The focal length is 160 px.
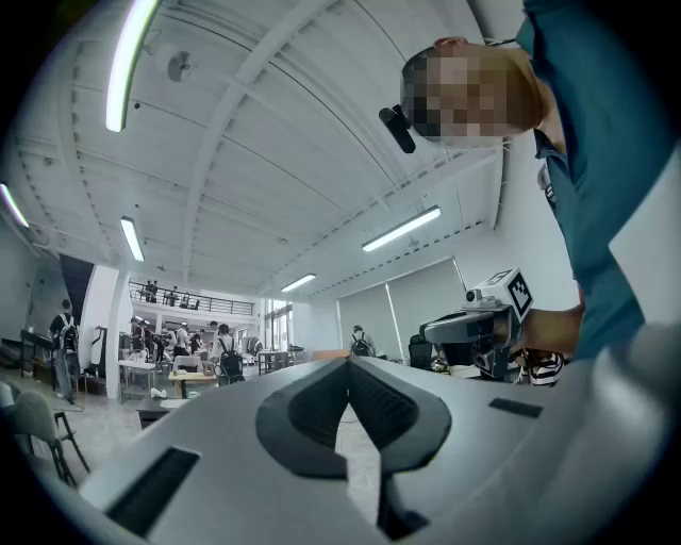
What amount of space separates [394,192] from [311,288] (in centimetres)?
383.0

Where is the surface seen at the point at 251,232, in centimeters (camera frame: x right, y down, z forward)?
(-135.8, -66.6, 218.2)

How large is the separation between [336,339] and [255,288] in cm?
276.4

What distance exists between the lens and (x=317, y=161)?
1.36m

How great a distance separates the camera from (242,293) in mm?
3911

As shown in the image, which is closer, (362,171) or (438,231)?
(362,171)

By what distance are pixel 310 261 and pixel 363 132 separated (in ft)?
7.98

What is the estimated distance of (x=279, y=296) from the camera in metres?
4.78

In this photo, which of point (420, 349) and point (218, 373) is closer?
point (218, 373)

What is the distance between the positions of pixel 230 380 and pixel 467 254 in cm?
477.1

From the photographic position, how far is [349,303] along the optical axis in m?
4.68

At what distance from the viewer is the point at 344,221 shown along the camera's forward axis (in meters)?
2.28

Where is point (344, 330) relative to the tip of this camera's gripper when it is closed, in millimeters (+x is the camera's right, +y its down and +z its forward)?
(52, 1537, 4502)

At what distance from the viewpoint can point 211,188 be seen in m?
1.36

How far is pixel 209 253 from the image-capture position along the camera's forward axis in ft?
8.00

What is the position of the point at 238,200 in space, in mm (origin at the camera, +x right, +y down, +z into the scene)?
(-1225, -906, 1610)

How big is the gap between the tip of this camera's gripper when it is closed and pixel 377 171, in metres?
1.91

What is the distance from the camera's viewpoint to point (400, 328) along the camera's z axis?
3.62m

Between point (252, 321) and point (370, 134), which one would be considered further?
point (252, 321)

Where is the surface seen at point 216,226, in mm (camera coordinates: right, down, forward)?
(-1790, -724, 1893)

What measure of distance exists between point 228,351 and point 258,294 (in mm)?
2357

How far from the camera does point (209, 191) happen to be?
4.508 feet

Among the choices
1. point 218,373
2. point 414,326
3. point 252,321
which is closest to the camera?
point 218,373

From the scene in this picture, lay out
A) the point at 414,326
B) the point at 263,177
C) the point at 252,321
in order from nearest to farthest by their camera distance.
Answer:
the point at 263,177
the point at 414,326
the point at 252,321

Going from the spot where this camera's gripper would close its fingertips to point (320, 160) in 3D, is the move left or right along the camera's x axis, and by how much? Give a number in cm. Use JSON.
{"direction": "left", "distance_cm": 21.6}

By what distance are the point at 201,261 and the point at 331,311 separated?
11.976 ft

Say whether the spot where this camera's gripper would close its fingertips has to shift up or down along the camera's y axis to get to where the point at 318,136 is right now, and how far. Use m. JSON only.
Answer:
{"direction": "up", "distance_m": 1.283}
